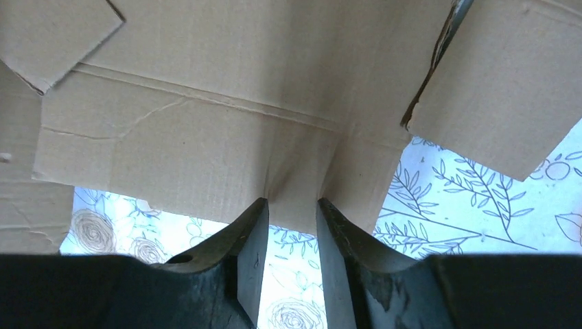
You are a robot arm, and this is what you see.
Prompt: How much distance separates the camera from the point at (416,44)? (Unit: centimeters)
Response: 11.4 cm from the camera.

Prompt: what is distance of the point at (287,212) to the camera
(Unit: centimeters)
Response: Around 14.9 cm.

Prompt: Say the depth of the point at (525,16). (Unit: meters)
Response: Its depth is about 0.103 m.

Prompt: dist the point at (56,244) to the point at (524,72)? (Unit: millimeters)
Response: Roughly 278 mm.

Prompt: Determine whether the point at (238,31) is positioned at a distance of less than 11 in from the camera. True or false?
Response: True

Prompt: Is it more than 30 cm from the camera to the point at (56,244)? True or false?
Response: False

